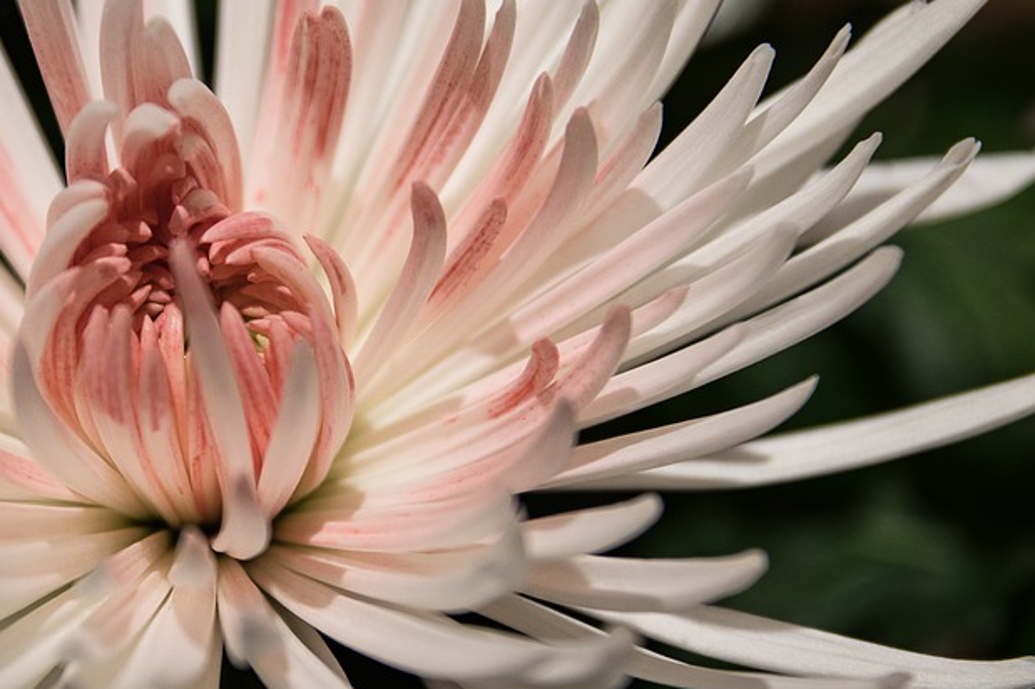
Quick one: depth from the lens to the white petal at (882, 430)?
The camera is 0.16m from the white petal at (882, 430).
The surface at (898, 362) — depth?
The surface at (898, 362) sits about 0.21m away.
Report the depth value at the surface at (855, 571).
The camera is 0.21m from the surface at (855, 571).
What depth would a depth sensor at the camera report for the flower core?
It's roughly 0.16m from the lens.
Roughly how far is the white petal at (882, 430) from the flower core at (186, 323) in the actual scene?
Straight line: 0.05m.
